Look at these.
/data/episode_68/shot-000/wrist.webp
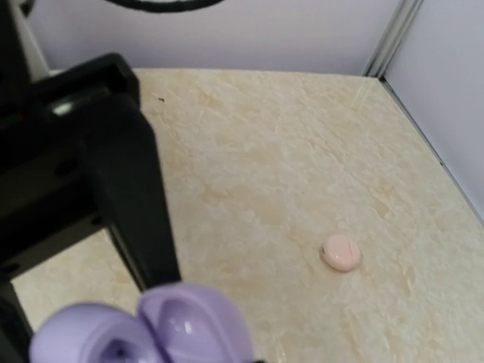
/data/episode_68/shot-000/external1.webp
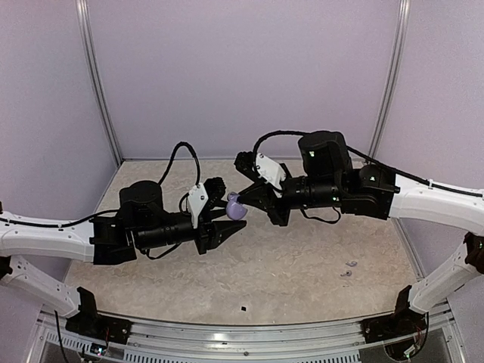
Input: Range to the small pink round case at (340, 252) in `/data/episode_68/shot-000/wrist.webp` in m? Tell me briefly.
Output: 0.463 meters or so.
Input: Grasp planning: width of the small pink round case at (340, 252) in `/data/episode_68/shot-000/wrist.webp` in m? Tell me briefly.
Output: Around 0.052 meters, I'd say.
